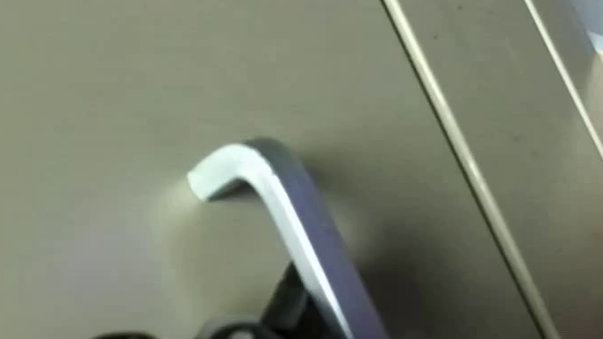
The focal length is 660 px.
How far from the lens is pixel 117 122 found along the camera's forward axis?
0.544ft

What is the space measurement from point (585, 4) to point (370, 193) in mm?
305

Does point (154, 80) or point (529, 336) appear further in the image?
point (529, 336)

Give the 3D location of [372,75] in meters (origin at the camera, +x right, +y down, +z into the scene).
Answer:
(0.024, -0.032, 0.227)

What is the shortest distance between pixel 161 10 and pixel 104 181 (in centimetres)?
5.5

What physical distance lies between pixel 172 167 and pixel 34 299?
48 millimetres

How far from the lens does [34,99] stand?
0.156 m

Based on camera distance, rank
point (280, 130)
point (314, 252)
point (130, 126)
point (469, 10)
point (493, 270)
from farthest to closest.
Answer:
point (469, 10), point (493, 270), point (280, 130), point (130, 126), point (314, 252)

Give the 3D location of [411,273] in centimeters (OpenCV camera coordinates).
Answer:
(3.5, 3.2, 20.2)

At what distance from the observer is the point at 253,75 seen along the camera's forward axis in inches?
7.74

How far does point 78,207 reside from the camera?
152mm

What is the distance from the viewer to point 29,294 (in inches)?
5.42

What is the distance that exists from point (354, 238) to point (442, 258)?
36 mm

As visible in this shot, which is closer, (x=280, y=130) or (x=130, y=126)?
(x=130, y=126)

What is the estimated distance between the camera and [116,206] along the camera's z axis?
15.7cm

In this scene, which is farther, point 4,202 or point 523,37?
point 523,37

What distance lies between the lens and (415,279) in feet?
0.663

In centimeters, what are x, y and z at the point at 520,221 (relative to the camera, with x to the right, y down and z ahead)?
(8.2, 2.0, 24.0)

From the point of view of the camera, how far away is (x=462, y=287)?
8.36 inches

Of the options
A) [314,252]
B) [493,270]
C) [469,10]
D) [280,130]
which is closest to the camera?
[314,252]

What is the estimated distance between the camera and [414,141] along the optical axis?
0.743 feet

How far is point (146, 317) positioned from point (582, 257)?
179 mm

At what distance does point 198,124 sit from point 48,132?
0.127ft
